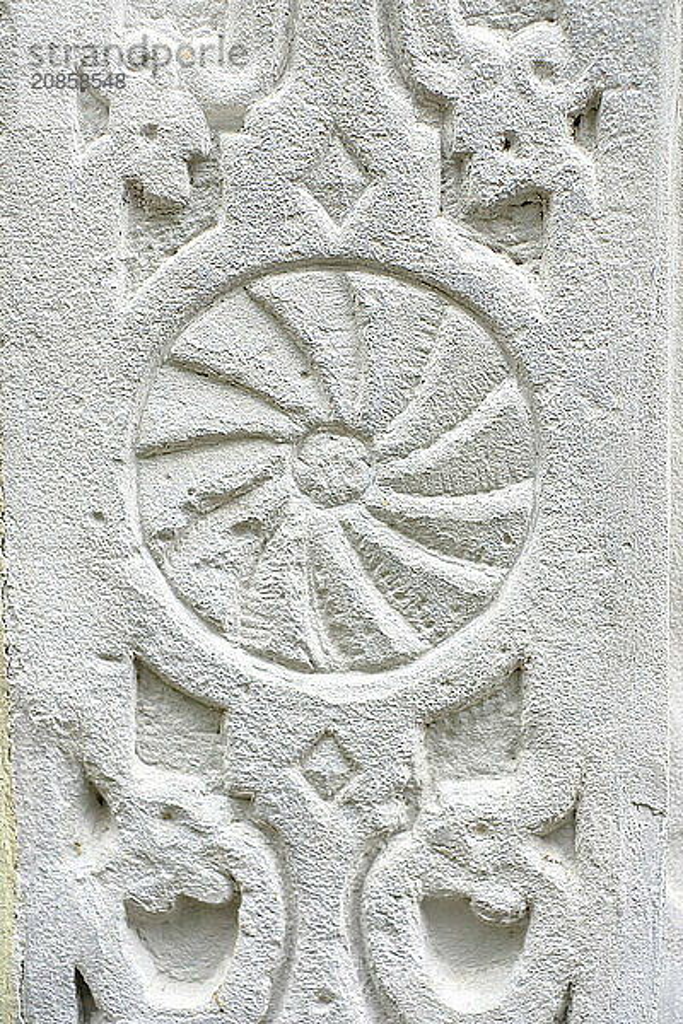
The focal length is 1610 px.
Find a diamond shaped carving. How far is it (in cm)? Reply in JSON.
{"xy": [337, 181], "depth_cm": 99.2}
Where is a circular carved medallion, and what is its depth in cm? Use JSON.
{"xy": [335, 470], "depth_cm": 99.1}
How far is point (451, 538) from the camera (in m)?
0.990
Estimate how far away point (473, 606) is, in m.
0.989
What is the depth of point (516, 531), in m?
0.988
